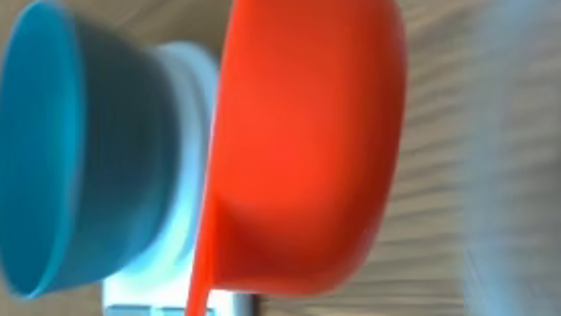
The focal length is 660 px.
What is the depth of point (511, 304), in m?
0.227
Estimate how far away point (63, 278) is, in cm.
33.2
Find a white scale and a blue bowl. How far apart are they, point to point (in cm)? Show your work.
White scale: pixel (144, 290), depth ~ 41.1 cm
Blue bowl: pixel (86, 128), depth ~ 29.9 cm
Difference in the image plane ~ 9.0 cm
Depth difference = 41.1 - 29.9 = 11.2 cm
Distance = sqrt(difference in the image plane**2 + depth difference**2) = sqrt(9.0**2 + 11.2**2) = 14.4 cm
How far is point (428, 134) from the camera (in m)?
0.262
